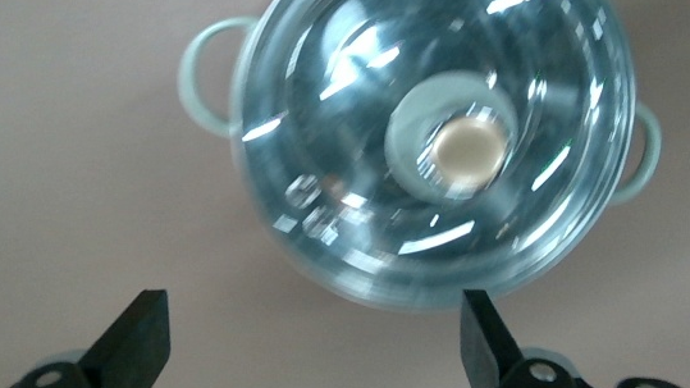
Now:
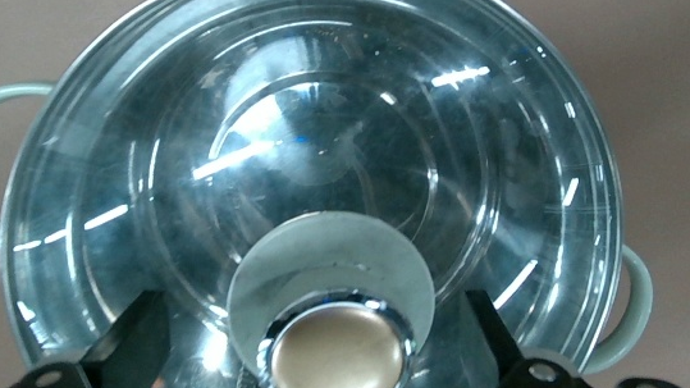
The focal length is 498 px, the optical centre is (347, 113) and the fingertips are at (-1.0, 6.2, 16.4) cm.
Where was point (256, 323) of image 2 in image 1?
[413, 141]
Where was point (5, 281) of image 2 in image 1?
[240, 160]
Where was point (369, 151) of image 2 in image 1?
[447, 61]
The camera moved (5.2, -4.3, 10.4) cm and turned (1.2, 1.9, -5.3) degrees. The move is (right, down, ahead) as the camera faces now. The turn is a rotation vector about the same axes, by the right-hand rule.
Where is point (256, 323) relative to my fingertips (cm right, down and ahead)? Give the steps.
In image 1: (413, 141)
Lens distortion: small
Without the rotation = (413, 141) rotated by (-1.2, -1.9, 5.3) degrees = (393, 157)
Parallax in y = 157 − 323 = -166 px
Pixels from centre = 157 − 113 = 44 px
Depth = (focal length × move down − pixels from centre × move ahead) / parallax = (498 × (-4.3) − 44 × 10.4) / (-166) = (-2141.4 − 457.6) / (-166) = -2599 / (-166) = 15.7 cm
Right of the camera = (x − centre x) × depth / focal length = (256 − 347) × 15.7 / 498 = -2.9 cm
Down from the camera = (y − centre y) × depth / focal length = (323 − 113) × 15.7 / 498 = 6.6 cm
From the fingertips = (right, down, depth) − fingertips = (-2.9, 6.6, 15.7) − (-1.0, 6.2, 16.4) = (-1.9, 0.4, -0.7) cm
Would closing now pinch that exact spot? yes
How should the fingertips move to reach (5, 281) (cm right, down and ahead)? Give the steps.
In image 1: (240, 160)
Lens distortion: small
Without the rotation = (240, 160) rotated by (-1.2, -1.9, 5.3) degrees = (218, 160)
Parallax in x = 218 − 5 = 213 px
Pixels from centre = 218 − 347 = -129 px
Depth = (focal length × move right − pixels from centre × move ahead) / parallax = (498 × 5.2 − (-129) × 10.4) / 213 = (2589.6 − (-1341.6)) / 213 = 3931.2 / 213 = 18.5 cm
Right of the camera ≈ -12.9 cm
Down from the camera ≈ 6.3 cm
From the fingertips = (right, down, depth) − fingertips = (-12.9, 6.3, 18.5) − (-1.0, 6.2, 16.4) = (-11.9, 0.1, 2.1) cm
Would closing now pinch that exact spot? no
